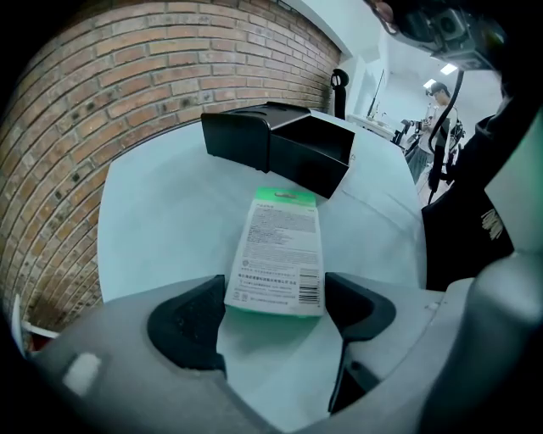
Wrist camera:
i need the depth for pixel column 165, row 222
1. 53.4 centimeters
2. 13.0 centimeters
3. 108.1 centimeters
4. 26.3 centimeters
2. 13.0 centimeters
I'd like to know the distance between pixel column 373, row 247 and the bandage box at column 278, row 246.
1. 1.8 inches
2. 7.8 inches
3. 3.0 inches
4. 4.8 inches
4. 4.8 inches
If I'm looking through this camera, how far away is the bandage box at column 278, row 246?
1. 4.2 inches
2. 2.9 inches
1. 4.2 inches
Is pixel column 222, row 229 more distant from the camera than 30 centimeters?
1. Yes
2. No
2. No
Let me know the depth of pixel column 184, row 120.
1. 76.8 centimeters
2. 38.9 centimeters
2. 38.9 centimeters
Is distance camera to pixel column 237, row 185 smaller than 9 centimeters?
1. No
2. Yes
1. No
